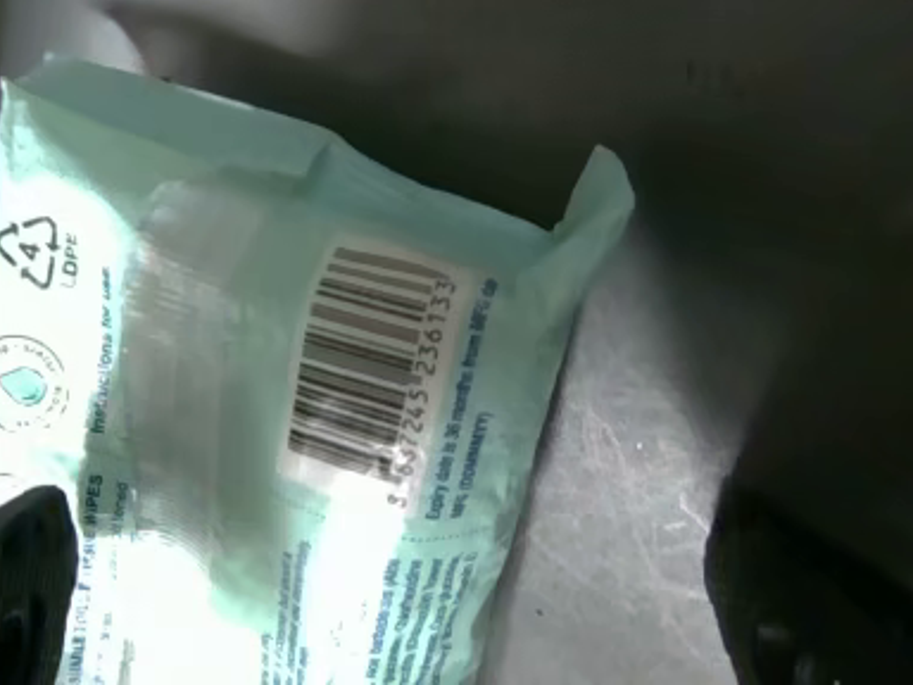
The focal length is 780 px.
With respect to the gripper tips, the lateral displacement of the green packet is 0.01 m left.
